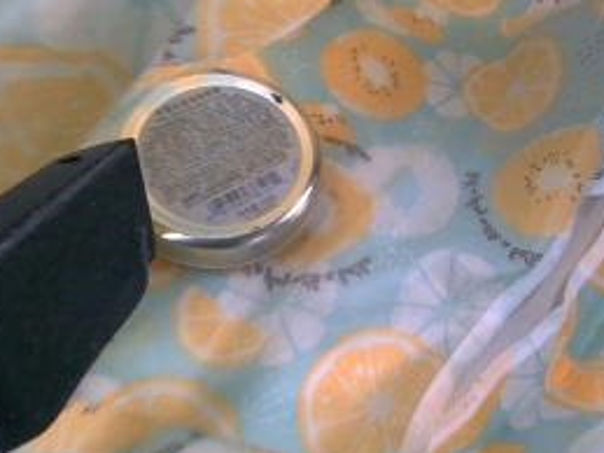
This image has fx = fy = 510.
Find the distance between pixel (246, 269) and the tin at (225, 166). 3.6 centimeters
At what distance from the camera does the tin at (225, 166) appear? 16.9 centimeters
Need depth of pixel (334, 372) from the camera. 17.0 centimeters
Say the depth of pixel (246, 269). 18.0 centimeters
Nearer to camera: pixel (31, 300), or pixel (327, 409)? Pixel (31, 300)
